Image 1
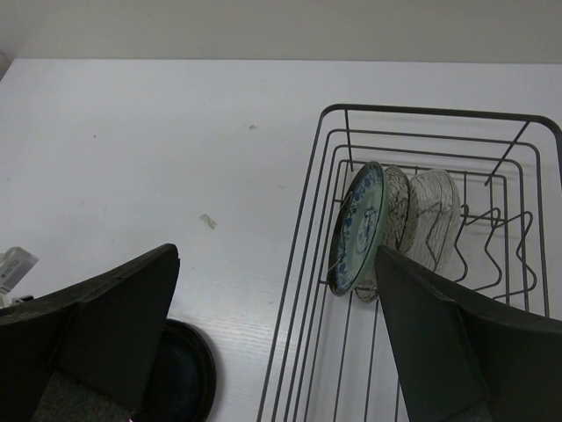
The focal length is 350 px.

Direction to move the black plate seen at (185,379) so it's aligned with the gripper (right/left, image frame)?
right
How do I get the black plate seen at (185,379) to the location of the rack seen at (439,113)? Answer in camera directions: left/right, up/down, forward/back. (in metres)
right by 0.289m / up by 0.307m / back by 0.028m
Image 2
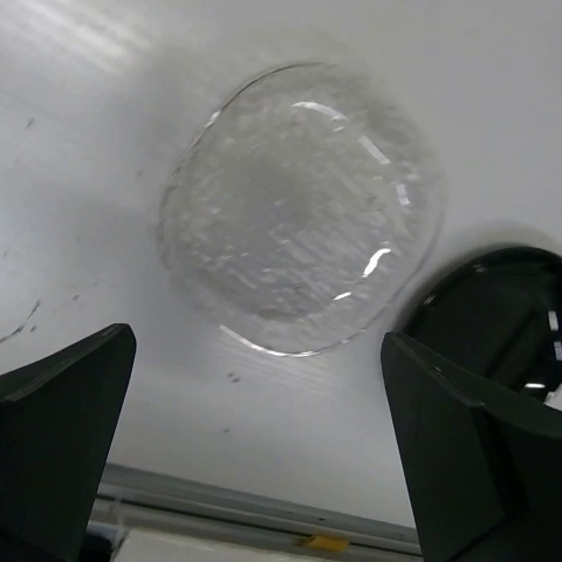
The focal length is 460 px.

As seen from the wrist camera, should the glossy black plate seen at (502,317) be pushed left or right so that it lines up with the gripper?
left
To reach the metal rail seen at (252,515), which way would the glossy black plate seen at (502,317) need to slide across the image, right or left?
left
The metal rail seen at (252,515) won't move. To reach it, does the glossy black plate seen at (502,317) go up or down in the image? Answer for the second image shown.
down
